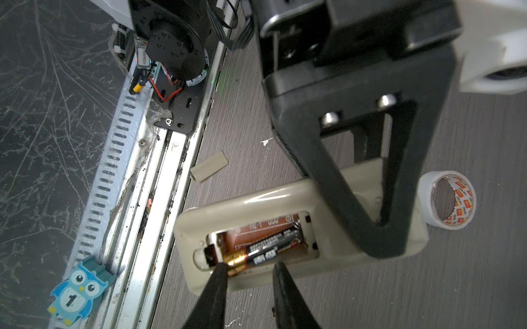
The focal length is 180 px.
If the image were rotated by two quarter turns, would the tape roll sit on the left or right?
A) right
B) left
B) left
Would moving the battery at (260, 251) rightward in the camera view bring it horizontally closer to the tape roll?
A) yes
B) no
A) yes
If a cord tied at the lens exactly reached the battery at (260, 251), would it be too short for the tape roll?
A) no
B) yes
B) yes
